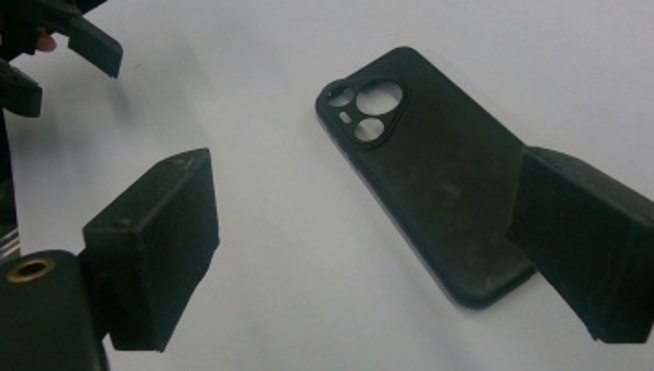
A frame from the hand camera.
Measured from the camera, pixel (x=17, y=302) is 6.0 cm away.
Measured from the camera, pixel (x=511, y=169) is 19.8 cm away.
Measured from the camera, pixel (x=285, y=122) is 27.3 cm away.
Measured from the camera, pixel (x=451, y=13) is 28.3 cm away.
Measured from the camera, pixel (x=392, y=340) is 18.1 cm away.
